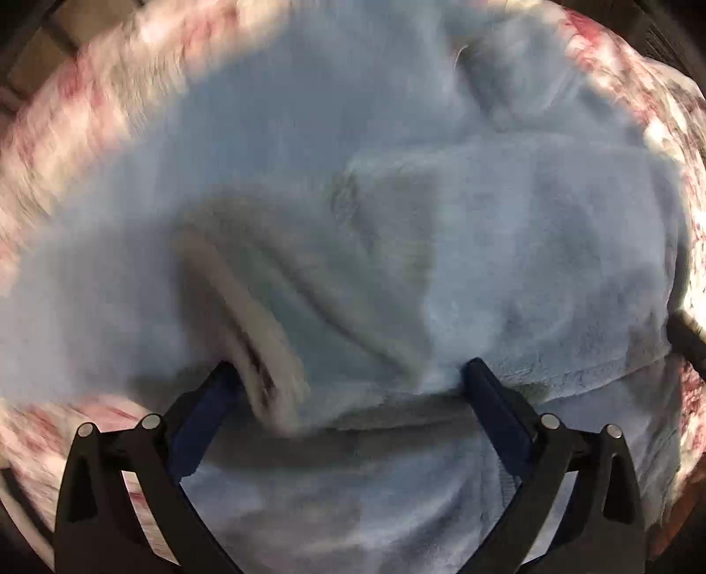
Camera-to-spot at pixel (315, 403) range in centimetres? Round it.
Answer:
10 cm
Camera-to-spot at pixel (188, 277) range in centimetres? Round it.
Answer:
11 cm
Camera-to-spot at pixel (490, 429) range in centimetres? Round it.
Answer:
8 cm
Camera-to-spot at pixel (188, 361) range in centimetres? Round it.
Answer:
11 cm
Camera-to-spot at pixel (271, 257) range in centimetres? Round it.
Answer:
10 cm
